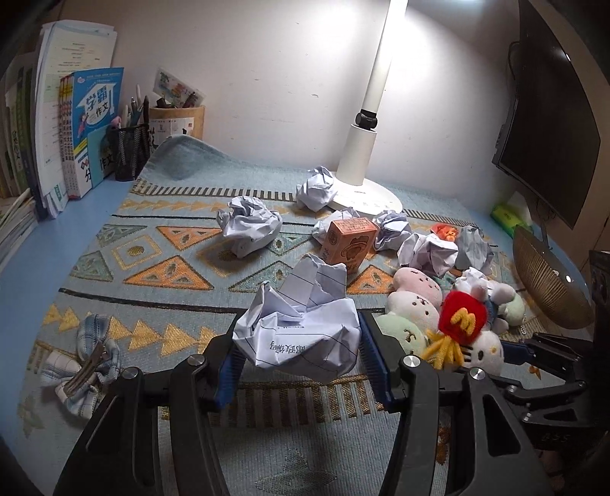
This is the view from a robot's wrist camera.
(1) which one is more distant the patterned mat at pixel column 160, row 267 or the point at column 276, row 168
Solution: the point at column 276, row 168
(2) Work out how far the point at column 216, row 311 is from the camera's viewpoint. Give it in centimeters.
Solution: roughly 16.6 centimeters
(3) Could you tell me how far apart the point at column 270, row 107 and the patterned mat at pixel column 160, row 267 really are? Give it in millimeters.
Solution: roughly 319 millimeters
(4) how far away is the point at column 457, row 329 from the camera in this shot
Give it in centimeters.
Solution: roughly 12.4 centimeters
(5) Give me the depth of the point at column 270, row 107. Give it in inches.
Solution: roughly 13.6 inches
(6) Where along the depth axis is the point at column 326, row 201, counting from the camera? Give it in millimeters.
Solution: roughly 292 millimeters
